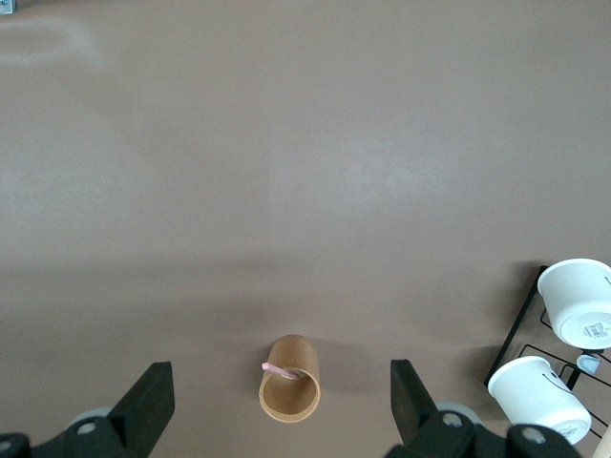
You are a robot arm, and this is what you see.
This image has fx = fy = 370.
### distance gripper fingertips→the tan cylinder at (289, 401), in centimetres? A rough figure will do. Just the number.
43

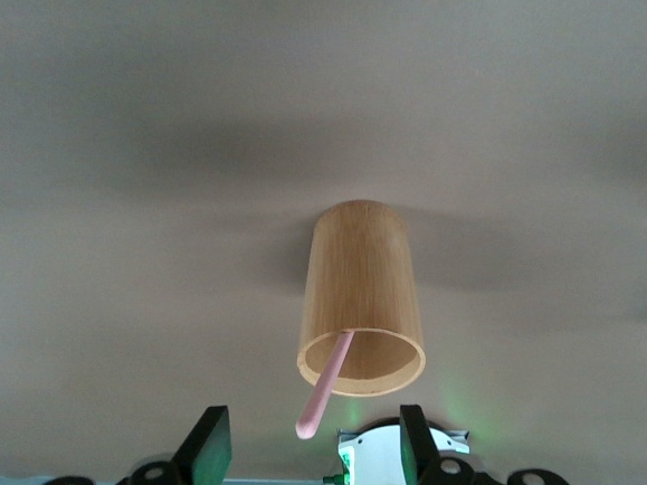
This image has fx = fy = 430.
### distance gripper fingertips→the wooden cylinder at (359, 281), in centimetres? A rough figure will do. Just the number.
14

